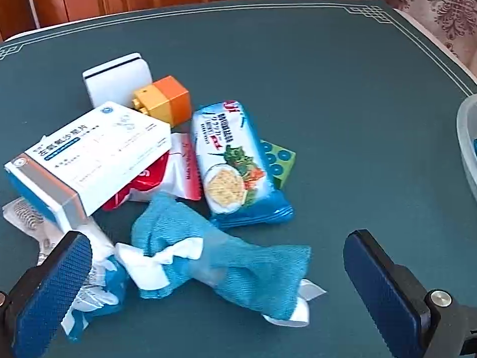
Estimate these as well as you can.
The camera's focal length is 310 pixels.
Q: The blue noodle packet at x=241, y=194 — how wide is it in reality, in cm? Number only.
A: 4.4
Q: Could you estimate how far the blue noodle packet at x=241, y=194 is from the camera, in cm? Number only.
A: 19.1
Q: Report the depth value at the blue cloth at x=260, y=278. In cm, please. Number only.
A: 14.1
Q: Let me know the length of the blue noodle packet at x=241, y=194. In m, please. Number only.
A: 0.089
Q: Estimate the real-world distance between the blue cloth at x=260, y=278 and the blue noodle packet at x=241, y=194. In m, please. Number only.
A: 0.061
